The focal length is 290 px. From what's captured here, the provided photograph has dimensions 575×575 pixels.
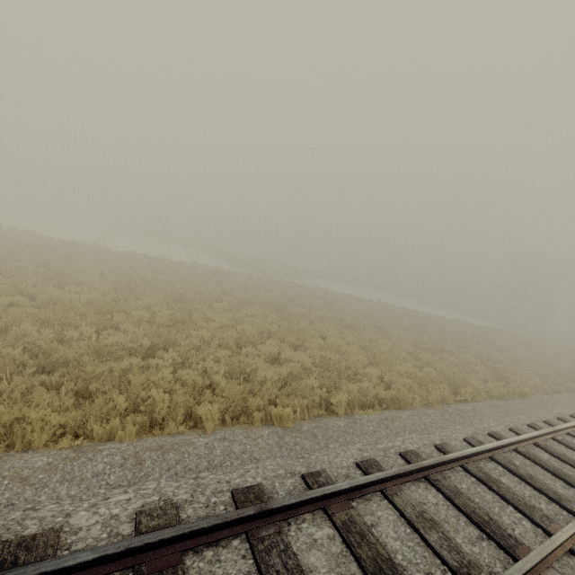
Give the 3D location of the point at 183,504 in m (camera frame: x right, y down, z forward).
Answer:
(-1.22, 2.54, 3.37)

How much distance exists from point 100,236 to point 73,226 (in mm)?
7076

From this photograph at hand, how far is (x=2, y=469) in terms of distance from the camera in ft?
11.2

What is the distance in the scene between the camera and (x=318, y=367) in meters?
10.1

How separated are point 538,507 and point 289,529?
449 cm

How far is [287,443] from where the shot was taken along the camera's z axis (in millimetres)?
5102

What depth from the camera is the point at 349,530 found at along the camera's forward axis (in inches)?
137

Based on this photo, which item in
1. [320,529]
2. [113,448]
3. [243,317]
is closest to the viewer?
[320,529]

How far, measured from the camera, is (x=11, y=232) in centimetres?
2061

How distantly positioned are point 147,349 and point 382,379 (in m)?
7.71

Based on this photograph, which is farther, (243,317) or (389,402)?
(243,317)

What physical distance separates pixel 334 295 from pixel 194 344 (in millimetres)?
21379

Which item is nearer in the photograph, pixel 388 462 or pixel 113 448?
pixel 113 448

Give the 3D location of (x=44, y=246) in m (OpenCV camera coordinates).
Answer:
(-14.45, -2.43, 17.09)

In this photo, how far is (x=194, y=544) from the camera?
2896 mm

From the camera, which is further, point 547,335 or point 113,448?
point 547,335

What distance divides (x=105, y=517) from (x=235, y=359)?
4.86 m

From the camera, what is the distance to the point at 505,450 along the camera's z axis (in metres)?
6.22

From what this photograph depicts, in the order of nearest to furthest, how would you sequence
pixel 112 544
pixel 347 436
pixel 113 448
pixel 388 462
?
1. pixel 112 544
2. pixel 113 448
3. pixel 388 462
4. pixel 347 436

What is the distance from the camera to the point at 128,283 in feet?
44.1
